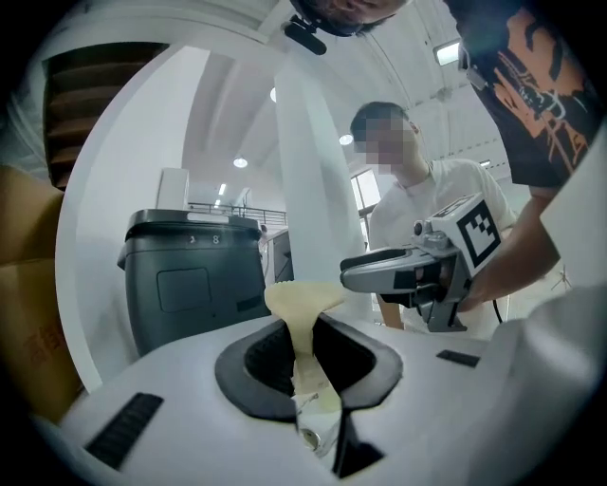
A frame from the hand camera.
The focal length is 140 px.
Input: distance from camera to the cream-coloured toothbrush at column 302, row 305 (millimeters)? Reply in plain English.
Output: Maybe 88 millimetres.
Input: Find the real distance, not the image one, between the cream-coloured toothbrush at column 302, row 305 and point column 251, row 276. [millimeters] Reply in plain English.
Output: 488 millimetres or so.
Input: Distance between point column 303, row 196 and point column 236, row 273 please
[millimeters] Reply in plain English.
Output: roughly 369 millimetres
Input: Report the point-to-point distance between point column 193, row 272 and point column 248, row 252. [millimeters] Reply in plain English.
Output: Somewhere around 214 millimetres.
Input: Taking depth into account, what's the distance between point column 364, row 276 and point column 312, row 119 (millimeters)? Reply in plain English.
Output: They're about 628 millimetres apart.
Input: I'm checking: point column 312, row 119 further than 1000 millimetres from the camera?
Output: No
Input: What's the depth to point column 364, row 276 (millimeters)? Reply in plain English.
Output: It's 136 millimetres away.
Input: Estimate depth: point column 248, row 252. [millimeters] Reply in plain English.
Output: Approximately 532 millimetres.
